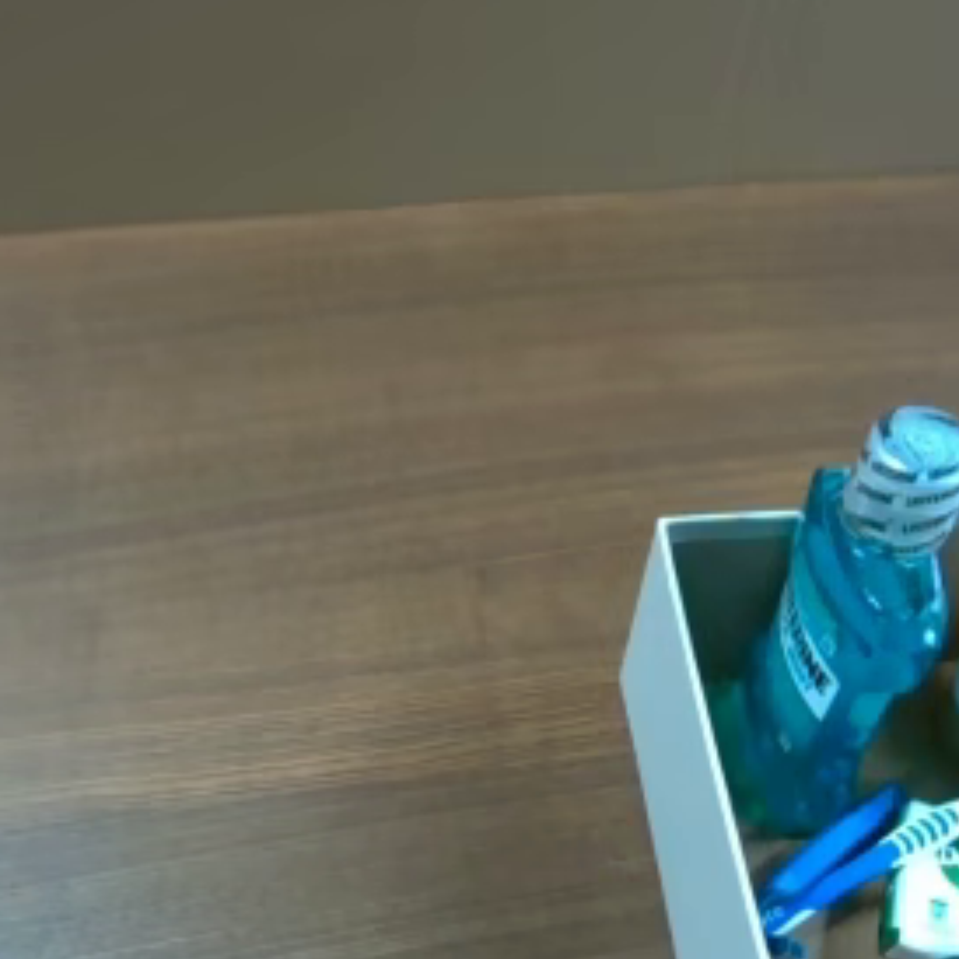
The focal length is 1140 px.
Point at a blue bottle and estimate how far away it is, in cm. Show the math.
Pixel: (848, 649)
Endpoints: (784, 592), (936, 664)
Apparent size = sqrt((936 - 784)^2 + (664 - 592)^2) = 168 px
Actual size ≈ 5.5 cm
Depth = focal length * actual size / apparent size = 1140 * 5.5 / 168 = 37.3 cm
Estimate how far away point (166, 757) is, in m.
0.45
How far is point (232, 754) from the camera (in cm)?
44.7
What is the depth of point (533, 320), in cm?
60.8
